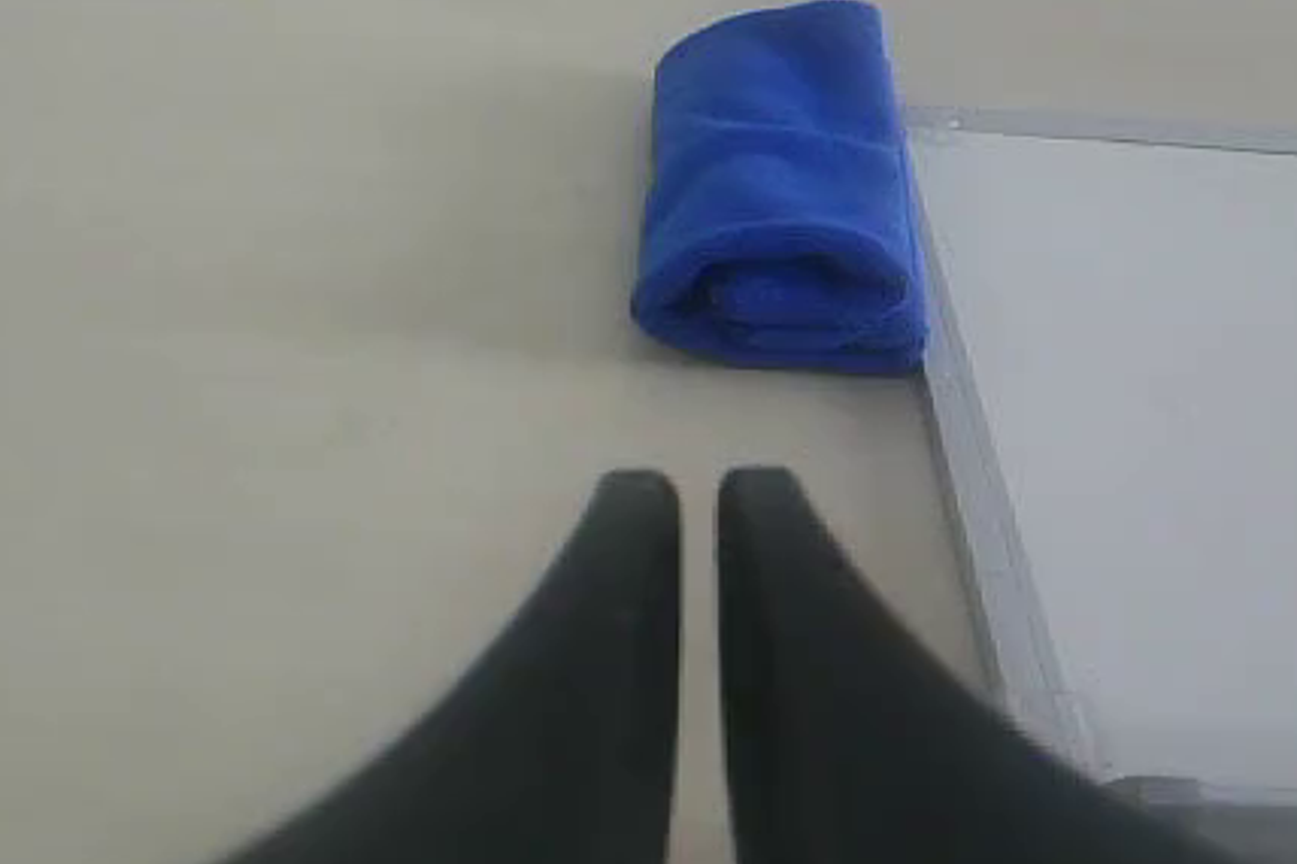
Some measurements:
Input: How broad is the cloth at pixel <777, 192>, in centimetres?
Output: 7.7cm
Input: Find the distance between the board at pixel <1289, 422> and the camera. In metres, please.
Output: 0.431m
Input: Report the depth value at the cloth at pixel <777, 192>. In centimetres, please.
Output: 41.6cm
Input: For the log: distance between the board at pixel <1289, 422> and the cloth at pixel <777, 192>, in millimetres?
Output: 162mm
